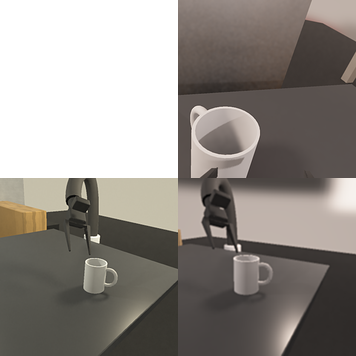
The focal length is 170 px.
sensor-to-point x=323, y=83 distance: 83.1 inches
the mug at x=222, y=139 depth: 9.0 inches
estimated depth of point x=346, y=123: 14.8 inches
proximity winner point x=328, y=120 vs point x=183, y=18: point x=328, y=120
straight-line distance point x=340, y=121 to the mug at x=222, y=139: 10.5 inches
